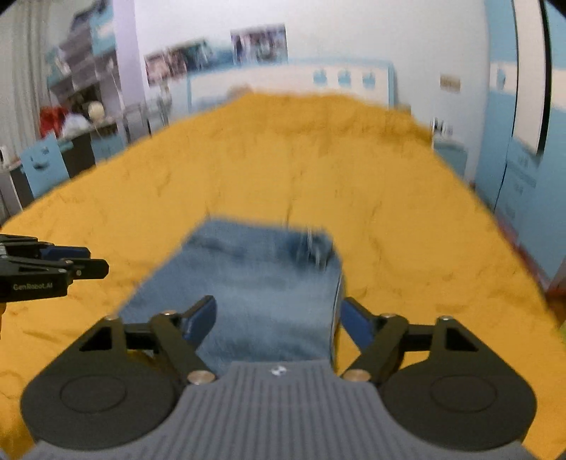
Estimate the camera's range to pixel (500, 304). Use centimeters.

About 29 centimeters from the camera.

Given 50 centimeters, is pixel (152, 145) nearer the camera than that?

no

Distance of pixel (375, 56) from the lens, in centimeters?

Maybe 143 centimeters.

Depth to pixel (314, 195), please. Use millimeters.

Roughly 663 millimeters from the viewpoint.

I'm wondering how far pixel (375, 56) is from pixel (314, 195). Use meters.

Best guess: 1.48 meters.

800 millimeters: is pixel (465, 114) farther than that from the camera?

yes

